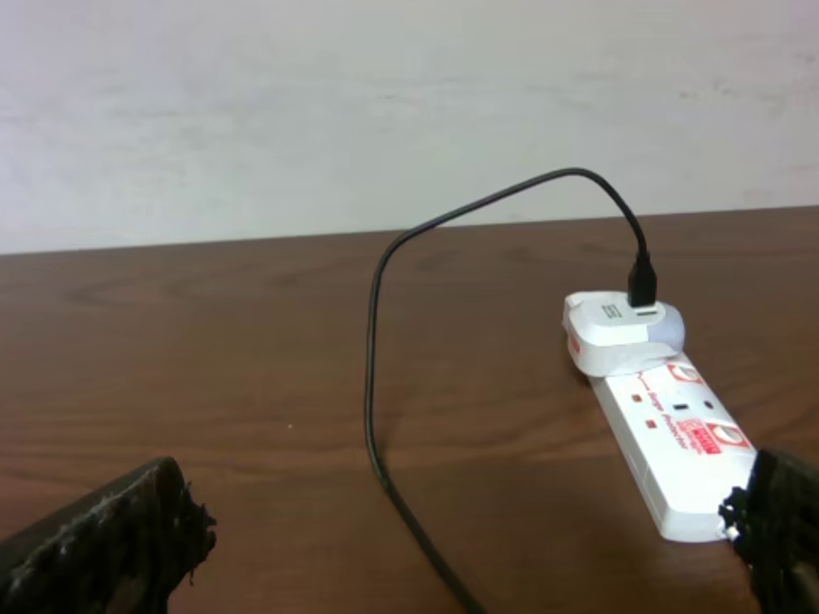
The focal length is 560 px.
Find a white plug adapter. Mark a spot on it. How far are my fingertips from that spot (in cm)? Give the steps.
Where the fingertips would meet: at (454, 507), depth ≈ 9.5 cm
White plug adapter: at (625, 340), depth ≈ 34.2 cm
Forward = object depth − fingertip depth = 34.2 − 9.5 = 24.7 cm
Right of the fingertips ≈ 10.5 cm
Down from the fingertips ≈ -1.3 cm
Straight-line distance = √(forward² + right² + down²) = √(24.7² + 10.5² + (-1.3)²) = 26.9 cm
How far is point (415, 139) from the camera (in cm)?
57.6
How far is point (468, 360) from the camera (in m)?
0.408
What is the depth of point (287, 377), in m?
0.401
